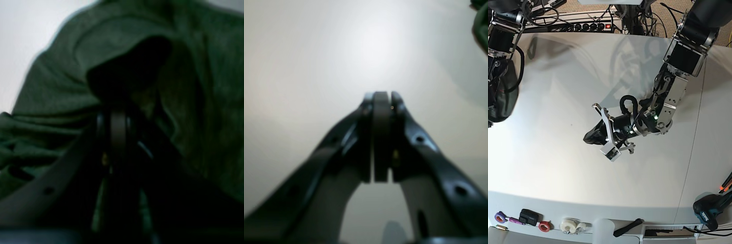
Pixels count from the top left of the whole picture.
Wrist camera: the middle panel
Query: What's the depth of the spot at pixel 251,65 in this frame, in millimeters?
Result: roughly 208 mm
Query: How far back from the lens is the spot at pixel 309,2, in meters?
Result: roughly 0.264 m
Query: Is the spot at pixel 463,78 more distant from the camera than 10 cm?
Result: yep
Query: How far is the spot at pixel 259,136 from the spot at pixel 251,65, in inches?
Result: roughly 3.0 in
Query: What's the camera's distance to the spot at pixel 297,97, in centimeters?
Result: roughly 20.2 cm
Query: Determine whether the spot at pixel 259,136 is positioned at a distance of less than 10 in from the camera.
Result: yep
